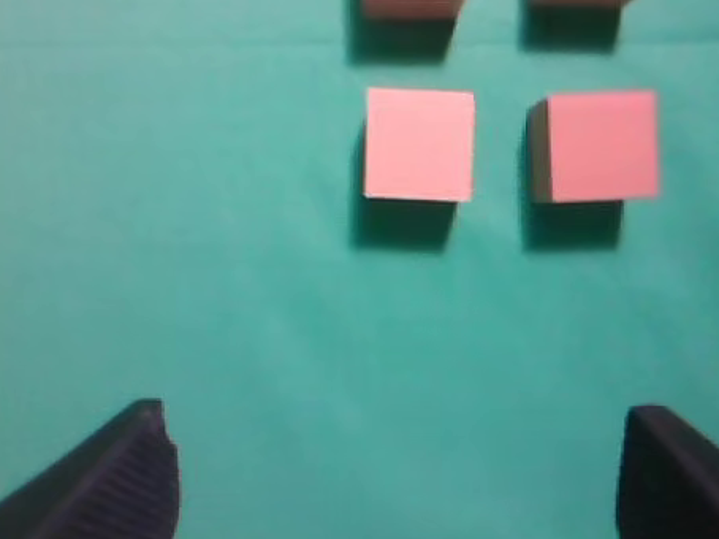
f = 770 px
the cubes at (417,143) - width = 30 millimeters.
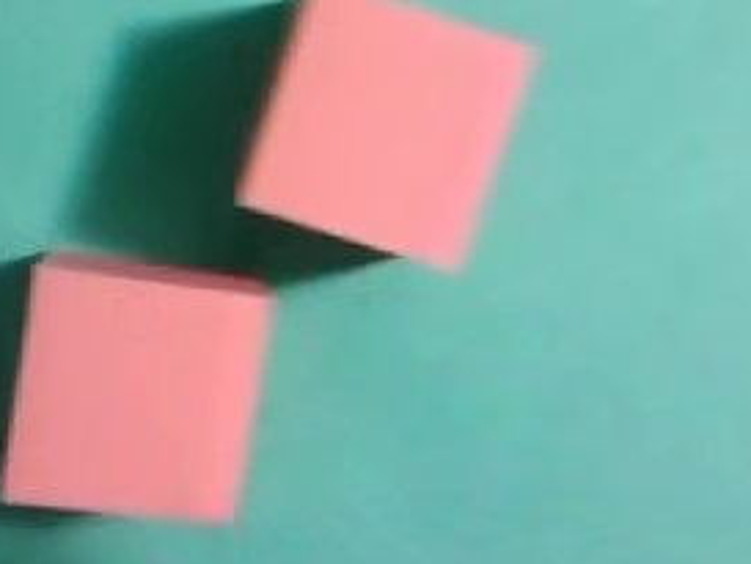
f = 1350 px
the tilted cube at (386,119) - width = 30 millimeters.
